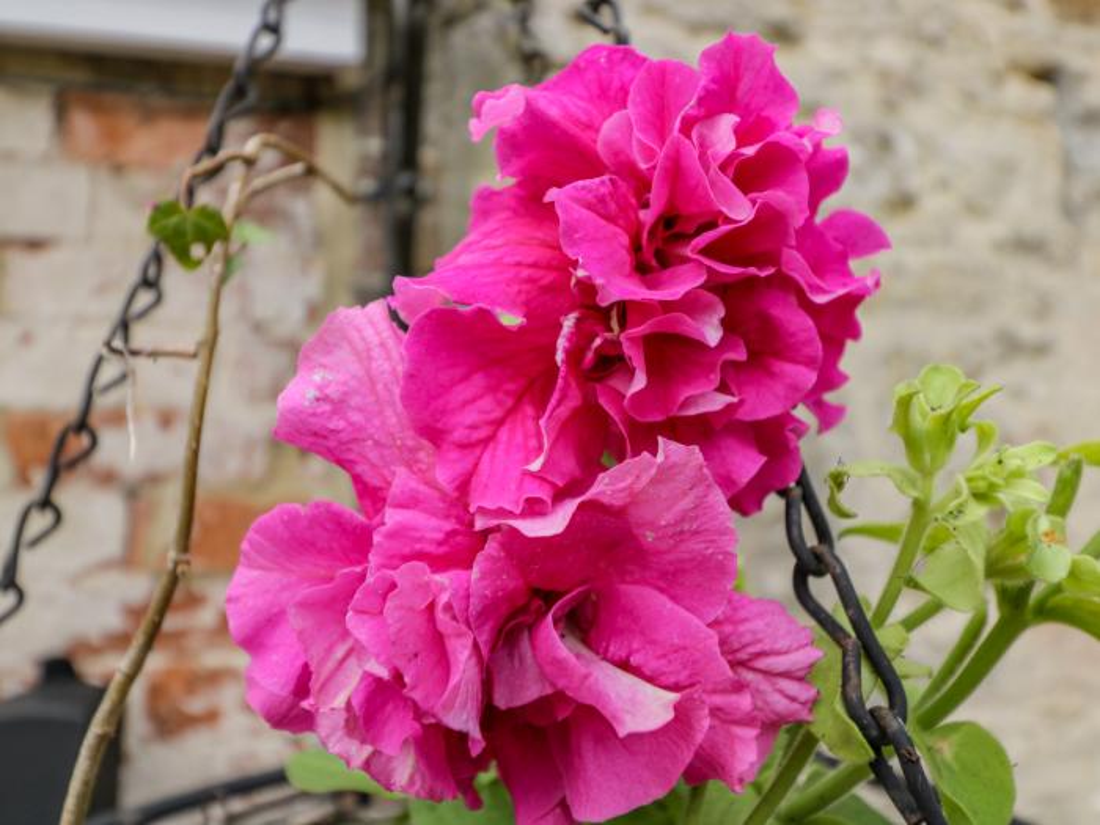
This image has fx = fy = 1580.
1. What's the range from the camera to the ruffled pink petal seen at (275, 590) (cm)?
about 29.2 cm
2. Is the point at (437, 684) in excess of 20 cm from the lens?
yes
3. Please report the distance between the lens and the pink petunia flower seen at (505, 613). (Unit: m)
about 0.270 m
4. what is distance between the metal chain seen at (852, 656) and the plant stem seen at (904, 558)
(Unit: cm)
about 4.4 cm
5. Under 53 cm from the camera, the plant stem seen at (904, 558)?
yes
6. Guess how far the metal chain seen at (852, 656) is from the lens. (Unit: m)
about 0.271 m
